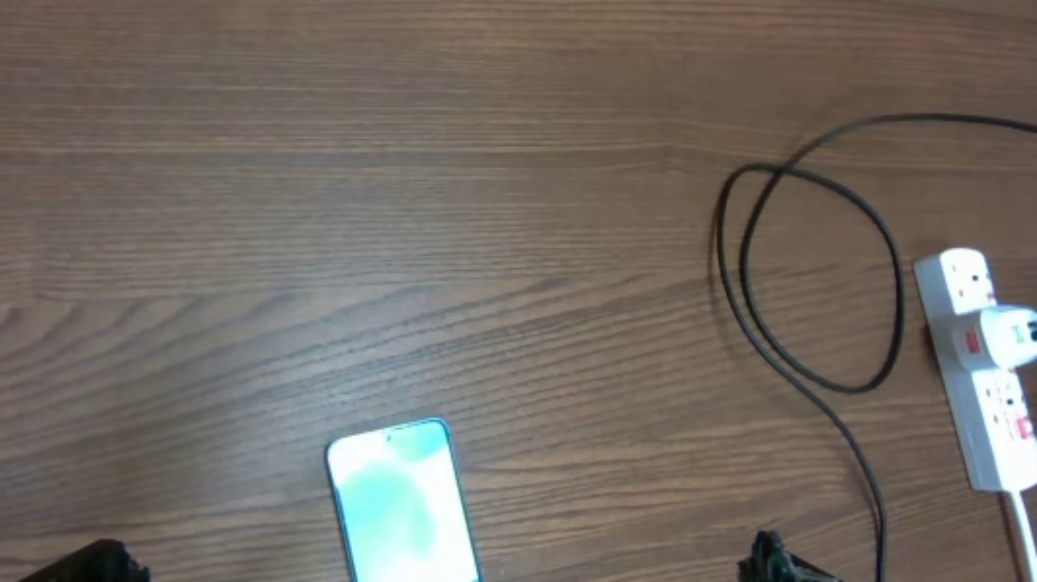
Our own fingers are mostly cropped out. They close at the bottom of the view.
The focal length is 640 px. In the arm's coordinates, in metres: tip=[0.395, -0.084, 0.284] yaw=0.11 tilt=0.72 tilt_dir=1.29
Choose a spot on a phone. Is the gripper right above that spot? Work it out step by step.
Phone: at (391, 465)
Where the gripper would land: (286, 505)
Error right in the image ≈ 0.060 m
Error up in the image ≈ 0.024 m
Image right, in the arm's axes = (cos(yaw), sin(yaw)) = (cos(0.11), sin(0.11)) = (0.994, 0.110)
Image up, in the arm's axes = (-sin(yaw), cos(yaw)) = (-0.110, 0.994)
Move = error right · image right + error up · image up = 0.060 · (0.994, 0.110) + 0.024 · (-0.110, 0.994) = (0.057, 0.030) m
Goal = tip + move = (0.395, -0.084) + (0.057, 0.030) = (0.452, -0.054) m
Length of the move = √(0.057² + 0.030²) = 0.064 m
Lined up (within 0.02 m)? 0.064 ≥ 0.02, so no
